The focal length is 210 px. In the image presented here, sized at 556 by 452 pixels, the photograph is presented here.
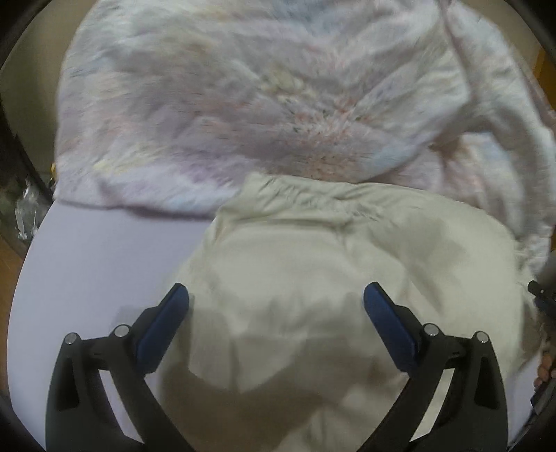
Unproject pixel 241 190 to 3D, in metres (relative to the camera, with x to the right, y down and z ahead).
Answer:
(-0.026, -0.027, 0.155)

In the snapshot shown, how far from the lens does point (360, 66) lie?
0.098 meters

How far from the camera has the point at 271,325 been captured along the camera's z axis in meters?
0.109

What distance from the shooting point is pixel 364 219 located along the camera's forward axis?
152 mm

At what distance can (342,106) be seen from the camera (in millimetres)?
115

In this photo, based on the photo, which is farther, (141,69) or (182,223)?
(182,223)

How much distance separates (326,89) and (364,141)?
4.4cm

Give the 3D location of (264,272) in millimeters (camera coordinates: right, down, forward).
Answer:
(-8, 28, 129)

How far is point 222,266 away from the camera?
0.132m

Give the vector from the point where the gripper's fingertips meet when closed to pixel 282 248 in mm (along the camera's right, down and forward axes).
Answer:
(4, -21, 11)

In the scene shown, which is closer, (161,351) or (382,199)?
(161,351)

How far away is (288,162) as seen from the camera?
0.146 m

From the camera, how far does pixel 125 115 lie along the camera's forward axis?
12.1cm

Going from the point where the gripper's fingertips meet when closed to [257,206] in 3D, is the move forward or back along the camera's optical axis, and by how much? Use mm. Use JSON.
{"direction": "forward", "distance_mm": 25}

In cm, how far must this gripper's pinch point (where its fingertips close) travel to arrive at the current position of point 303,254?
2.6

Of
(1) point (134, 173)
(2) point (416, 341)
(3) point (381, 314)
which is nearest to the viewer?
(2) point (416, 341)

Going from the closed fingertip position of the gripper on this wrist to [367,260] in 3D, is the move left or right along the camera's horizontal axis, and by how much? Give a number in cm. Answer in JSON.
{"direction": "right", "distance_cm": 6.2}

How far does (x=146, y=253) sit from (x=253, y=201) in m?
0.097

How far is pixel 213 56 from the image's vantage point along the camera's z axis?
3.78 inches

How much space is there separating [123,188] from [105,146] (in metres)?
0.044

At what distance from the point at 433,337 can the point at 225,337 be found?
0.102 metres

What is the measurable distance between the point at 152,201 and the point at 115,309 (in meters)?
0.090

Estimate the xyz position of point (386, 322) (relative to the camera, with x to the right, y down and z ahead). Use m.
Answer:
(0.052, 0.044, 0.083)

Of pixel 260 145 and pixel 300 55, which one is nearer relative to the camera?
pixel 300 55

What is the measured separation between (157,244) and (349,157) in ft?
0.527

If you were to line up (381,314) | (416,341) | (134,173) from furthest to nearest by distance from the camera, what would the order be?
(134,173)
(381,314)
(416,341)

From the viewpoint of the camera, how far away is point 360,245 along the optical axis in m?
0.143
